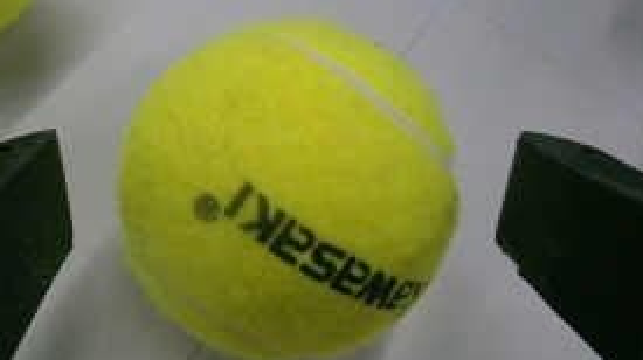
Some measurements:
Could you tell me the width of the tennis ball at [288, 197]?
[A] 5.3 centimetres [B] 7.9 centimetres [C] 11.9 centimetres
[A] 5.3 centimetres
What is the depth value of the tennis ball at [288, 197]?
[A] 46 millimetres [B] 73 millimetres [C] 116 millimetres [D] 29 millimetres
[B] 73 millimetres
